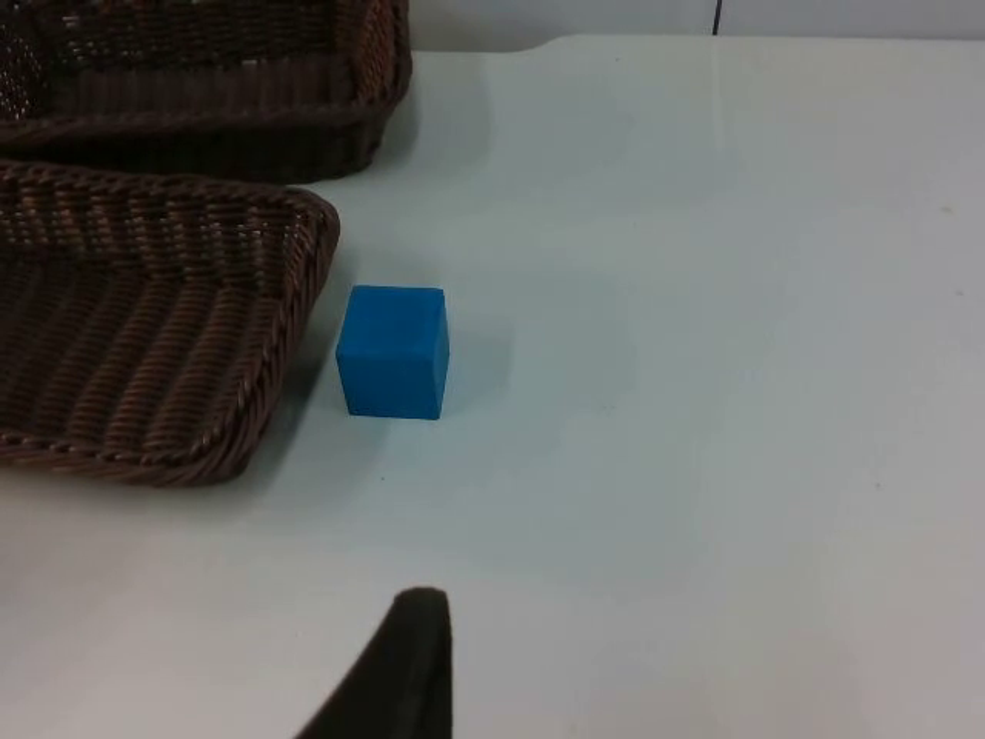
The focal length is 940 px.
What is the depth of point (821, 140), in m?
0.631
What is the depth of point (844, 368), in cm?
50.4
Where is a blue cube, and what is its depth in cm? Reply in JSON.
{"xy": [396, 351], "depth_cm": 46.1}
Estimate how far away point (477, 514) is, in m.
0.456
